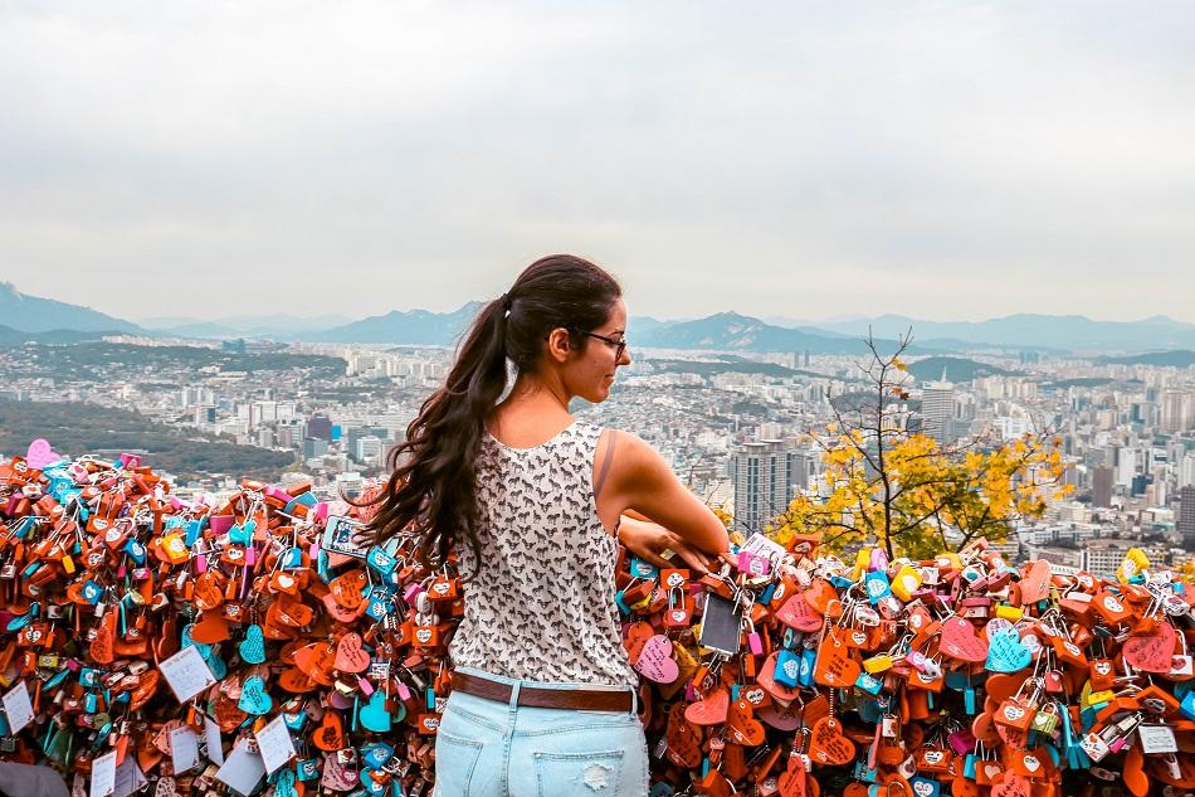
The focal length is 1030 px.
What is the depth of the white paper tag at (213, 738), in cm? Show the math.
Edges: (210, 718), (216, 765)
True span ≈ 12.6 cm
Apparent span = √((216 − 210)² + (765 − 718)²) = 47 px
Distance from the camera = focal length × true span / apparent span = 1030 × 12.6 / 47 = 276.1 cm
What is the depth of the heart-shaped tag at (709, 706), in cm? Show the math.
Edges: (686, 719), (729, 693)
True span ≈ 10.4 cm
Apparent span = √((729 − 686)² + (719 − 693)²) = 50 px
Distance from the camera = focal length × true span / apparent span = 1030 × 10.4 / 50 = 214.2 cm
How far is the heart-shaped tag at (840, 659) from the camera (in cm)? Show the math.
Edges: (833, 630), (833, 688)
True span ≈ 11.3 cm
Apparent span = 688 − 630 = 58 px
Distance from the camera = focal length × true span / apparent span = 1030 × 11.3 / 58 = 200.7 cm
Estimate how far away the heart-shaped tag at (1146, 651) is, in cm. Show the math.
Edges: (1122, 646), (1177, 645)
True span ≈ 9.9 cm
Apparent span = √((1177 − 1122)² + (646 − 645)²) = 55 px
Distance from the camera = focal length × true span / apparent span = 1030 × 9.9 / 55 = 185.4 cm
